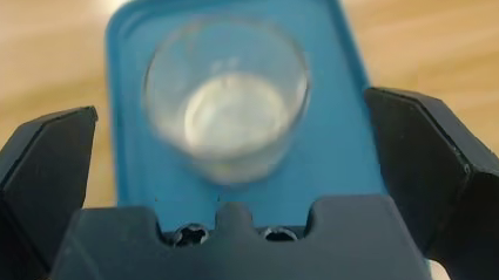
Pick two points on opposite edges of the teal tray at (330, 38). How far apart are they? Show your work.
Actual size: about 17.0 cm
Edges: (112, 127), (368, 85)
Size in pixels = sqrt((368 - 112)^2 + (127 - 85)^2) = 259 px
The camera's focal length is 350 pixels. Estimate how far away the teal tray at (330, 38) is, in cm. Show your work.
Distance from the camera = focal length * actual size / size in pixels = 350 * 17.0 / 259 = 23.0 cm
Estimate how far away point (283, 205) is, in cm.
20.8
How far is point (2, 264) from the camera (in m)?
0.077
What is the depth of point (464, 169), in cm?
7.7
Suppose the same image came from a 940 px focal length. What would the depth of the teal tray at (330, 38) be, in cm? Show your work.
Distance from the camera = focal length * actual size / size in pixels = 940 * 17.0 / 259 = 61.7 cm
